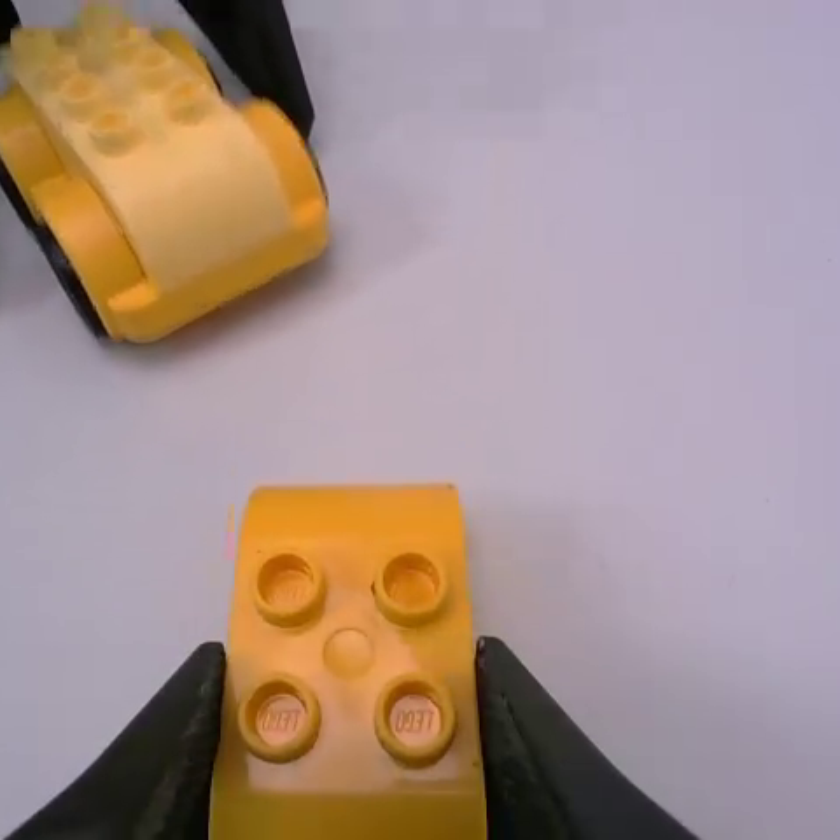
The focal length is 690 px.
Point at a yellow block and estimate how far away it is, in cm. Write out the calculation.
Position in the image: (349, 707)
Edge pixels: (228, 662), (473, 662)
Apparent span = 473 − 228 = 245 px
Physical span ≈ 3.1 cm
Distance from the camera = focal length × physical span / apparent span = 690 × 3.1 / 245 = 8.7 cm
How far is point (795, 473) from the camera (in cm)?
12.6
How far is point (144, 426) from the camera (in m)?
0.144
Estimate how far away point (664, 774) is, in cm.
10.0
